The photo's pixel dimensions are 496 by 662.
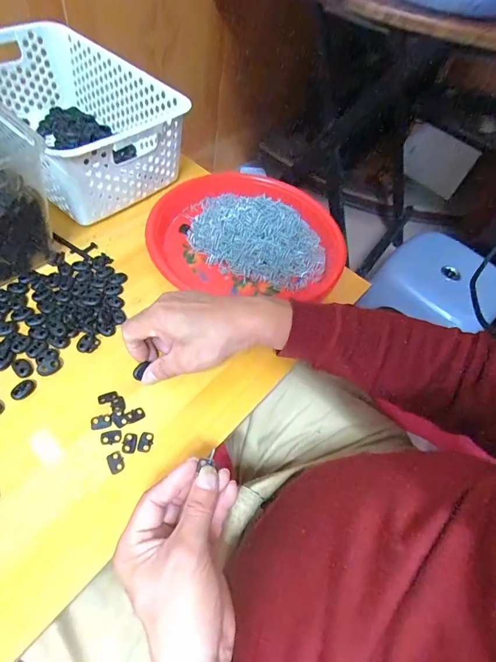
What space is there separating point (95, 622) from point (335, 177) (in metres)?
1.469

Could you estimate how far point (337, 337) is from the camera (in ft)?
1.184

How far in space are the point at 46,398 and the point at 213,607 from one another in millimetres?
234

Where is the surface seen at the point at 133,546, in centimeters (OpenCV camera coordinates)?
(-8.1, 15.2, 26.0)

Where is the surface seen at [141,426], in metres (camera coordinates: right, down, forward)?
(-0.102, 0.092, 0.351)

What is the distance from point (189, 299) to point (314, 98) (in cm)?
84.5

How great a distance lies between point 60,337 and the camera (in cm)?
38.4

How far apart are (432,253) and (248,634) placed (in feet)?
3.250

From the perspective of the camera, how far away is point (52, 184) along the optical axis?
432 mm

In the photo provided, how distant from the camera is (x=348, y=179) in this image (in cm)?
143.0

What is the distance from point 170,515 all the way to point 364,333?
23.6cm

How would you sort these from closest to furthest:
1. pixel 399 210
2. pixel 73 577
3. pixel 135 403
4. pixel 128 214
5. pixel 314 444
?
pixel 73 577 < pixel 135 403 < pixel 314 444 < pixel 128 214 < pixel 399 210

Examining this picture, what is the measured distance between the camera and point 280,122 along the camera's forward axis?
1.133 m

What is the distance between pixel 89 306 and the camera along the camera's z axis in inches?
16.07

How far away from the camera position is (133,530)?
0.267 meters

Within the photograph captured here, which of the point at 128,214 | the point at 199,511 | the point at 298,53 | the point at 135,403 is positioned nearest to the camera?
the point at 199,511

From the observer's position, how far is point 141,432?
1.142ft

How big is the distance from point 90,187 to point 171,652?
44.7cm

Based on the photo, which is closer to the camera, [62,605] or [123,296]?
[62,605]

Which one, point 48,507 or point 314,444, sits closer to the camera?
point 48,507

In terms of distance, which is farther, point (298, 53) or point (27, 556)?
point (298, 53)

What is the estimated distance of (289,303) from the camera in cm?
35.9

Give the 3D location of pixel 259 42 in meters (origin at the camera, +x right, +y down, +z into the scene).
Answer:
(0.026, -0.628, 0.798)
